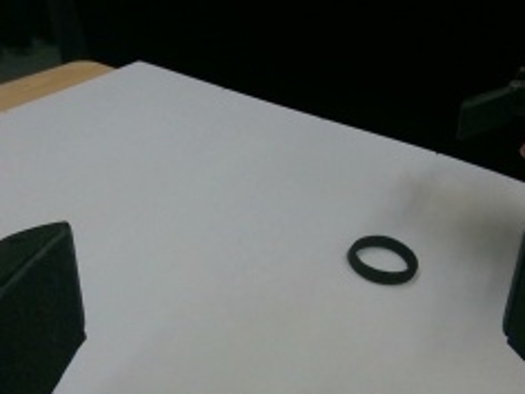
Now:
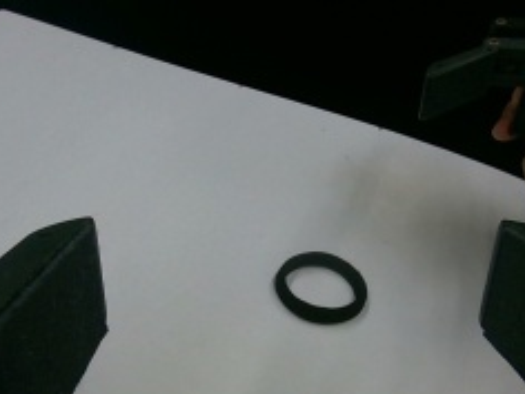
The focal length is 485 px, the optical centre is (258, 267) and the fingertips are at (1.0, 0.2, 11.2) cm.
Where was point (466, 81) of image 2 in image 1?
[492, 110]
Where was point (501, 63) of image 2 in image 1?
[522, 99]
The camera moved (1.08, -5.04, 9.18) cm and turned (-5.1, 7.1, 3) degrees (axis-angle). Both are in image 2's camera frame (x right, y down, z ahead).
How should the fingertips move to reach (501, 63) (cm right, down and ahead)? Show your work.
In image 1: (522, 99)
Lens distortion: small
With the camera's turn undone = (522, 99) rotated by (5.1, -7.1, -3) degrees = (447, 48)
Parallax in x = 447 - 501 = -54 px
Pixels from centre = 447 - 258 = 189 px
Depth = (focal length * move right - pixels from centre * move ahead) / parallax = (485 * 1.08 - 189 * 9.18) / (-54) = (523.8 - 1735.02) / (-54) = -1211.22 / (-54) = 22.4 cm
Right of the camera ≈ 11.4 cm
Down from the camera ≈ -9.5 cm
From the fingertips = (right, down, depth) - fingertips = (11.4, -9.5, 22.4) - (1.0, 0.2, 11.2) = (10.4, -9.7, 11.2) cm
Between the fingers? no
